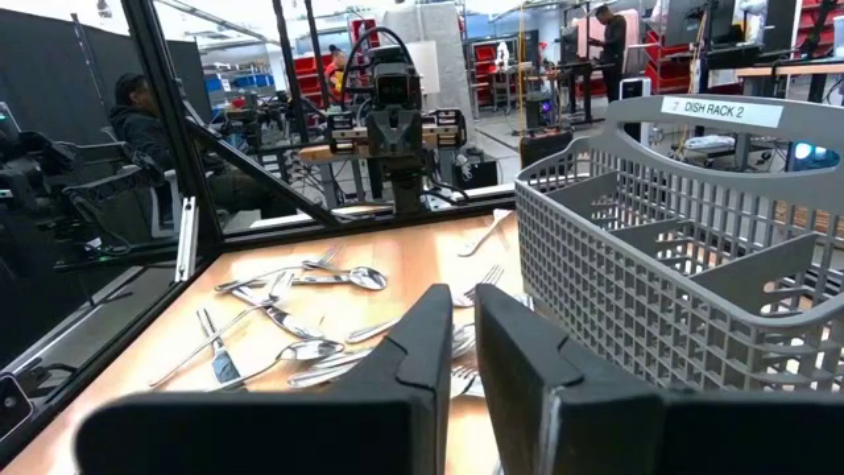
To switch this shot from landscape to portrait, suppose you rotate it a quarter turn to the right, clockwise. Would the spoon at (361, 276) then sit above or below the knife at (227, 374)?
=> below
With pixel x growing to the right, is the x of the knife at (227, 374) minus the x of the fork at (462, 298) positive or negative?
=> negative
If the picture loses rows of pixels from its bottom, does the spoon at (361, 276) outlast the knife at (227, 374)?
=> yes
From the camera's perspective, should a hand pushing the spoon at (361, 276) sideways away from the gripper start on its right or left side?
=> right
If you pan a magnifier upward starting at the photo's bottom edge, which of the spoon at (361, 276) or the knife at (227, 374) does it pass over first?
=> the knife
